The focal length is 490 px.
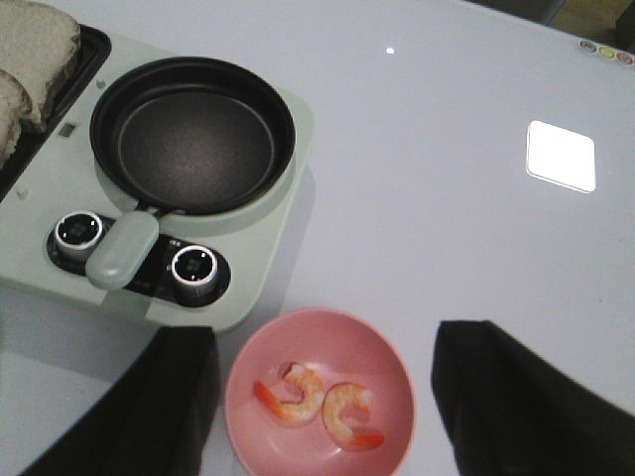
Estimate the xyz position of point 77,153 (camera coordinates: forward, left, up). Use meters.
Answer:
(0.397, 0.191, 0.059)

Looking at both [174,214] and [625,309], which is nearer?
[174,214]

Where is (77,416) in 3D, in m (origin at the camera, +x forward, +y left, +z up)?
(0.360, 0.173, -0.138)

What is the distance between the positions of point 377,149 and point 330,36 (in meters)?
0.178

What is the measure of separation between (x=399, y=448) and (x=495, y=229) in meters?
0.262

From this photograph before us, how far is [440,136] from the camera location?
56.2 centimetres

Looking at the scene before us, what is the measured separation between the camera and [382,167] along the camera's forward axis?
52.4cm

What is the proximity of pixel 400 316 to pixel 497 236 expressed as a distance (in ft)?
0.484

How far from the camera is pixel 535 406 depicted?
7.7 cm

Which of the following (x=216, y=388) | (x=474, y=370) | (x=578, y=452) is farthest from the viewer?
(x=216, y=388)

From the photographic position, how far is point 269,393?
367 millimetres

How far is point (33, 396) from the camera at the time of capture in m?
0.361

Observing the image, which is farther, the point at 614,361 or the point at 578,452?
the point at 614,361

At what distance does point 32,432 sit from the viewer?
1.146 feet

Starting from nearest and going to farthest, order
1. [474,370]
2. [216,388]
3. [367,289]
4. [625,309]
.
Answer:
[474,370] < [216,388] < [367,289] < [625,309]

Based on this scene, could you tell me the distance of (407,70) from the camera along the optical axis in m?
0.606

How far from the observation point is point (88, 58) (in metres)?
0.449

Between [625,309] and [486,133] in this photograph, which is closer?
[625,309]

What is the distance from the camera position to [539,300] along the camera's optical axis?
476 mm

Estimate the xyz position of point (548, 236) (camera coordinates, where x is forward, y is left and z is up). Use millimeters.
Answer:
(518, -245, -11)

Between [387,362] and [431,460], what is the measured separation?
8.8cm

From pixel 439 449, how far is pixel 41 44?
47.3 cm

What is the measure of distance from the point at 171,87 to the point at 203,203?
0.128 meters
